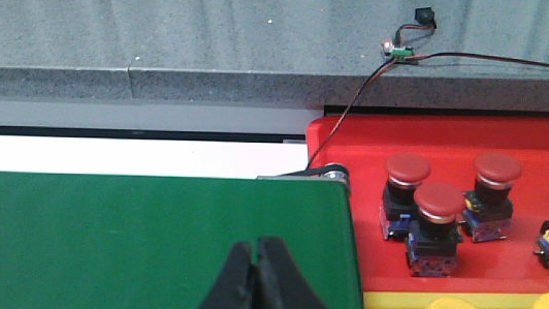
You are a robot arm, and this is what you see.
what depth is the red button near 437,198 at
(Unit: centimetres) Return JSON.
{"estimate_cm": 39.4}

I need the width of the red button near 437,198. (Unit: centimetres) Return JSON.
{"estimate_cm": 3.6}

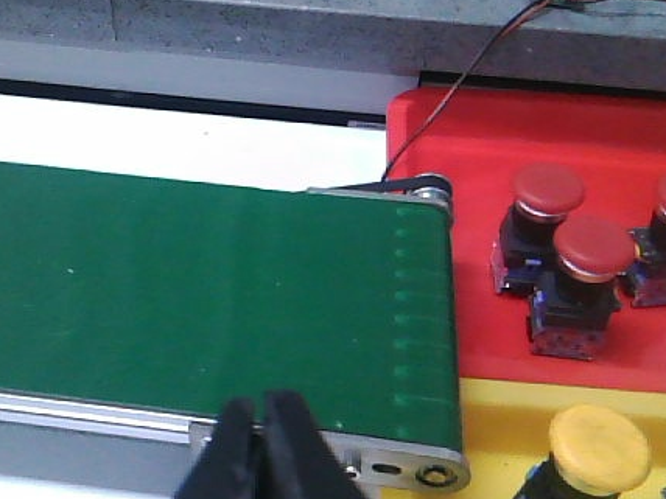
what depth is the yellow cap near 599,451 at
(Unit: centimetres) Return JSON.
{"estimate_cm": 29.3}

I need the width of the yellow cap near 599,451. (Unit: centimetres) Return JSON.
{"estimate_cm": 3.6}

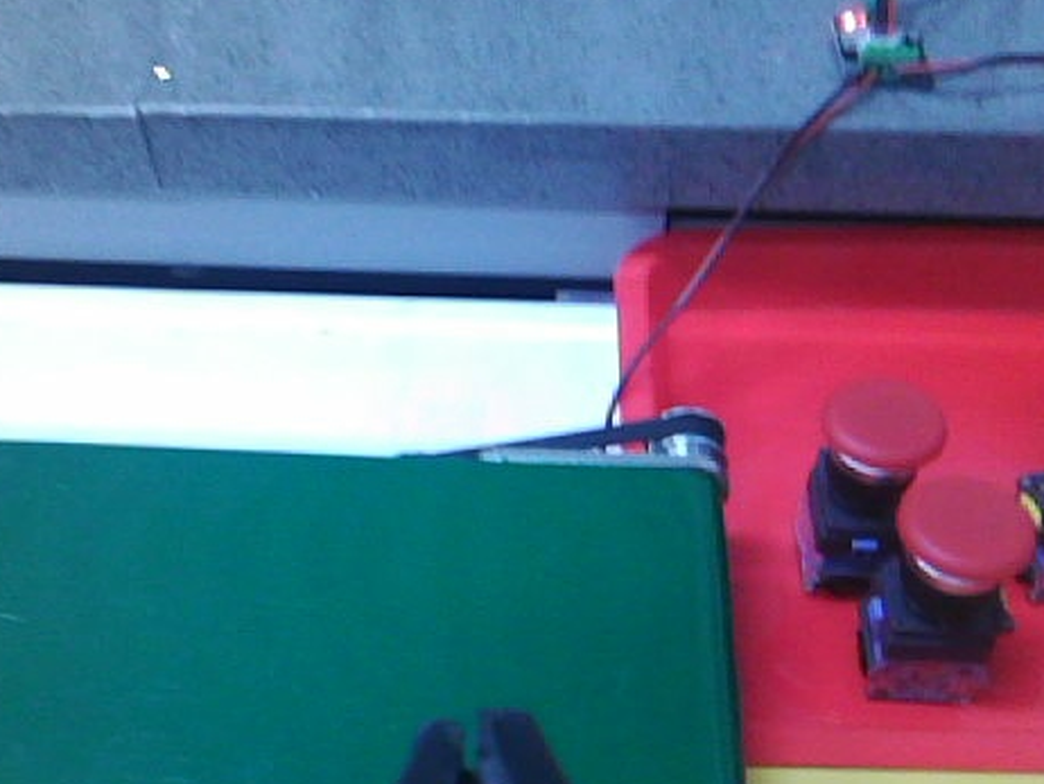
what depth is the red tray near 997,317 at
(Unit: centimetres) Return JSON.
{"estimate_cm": 48.9}

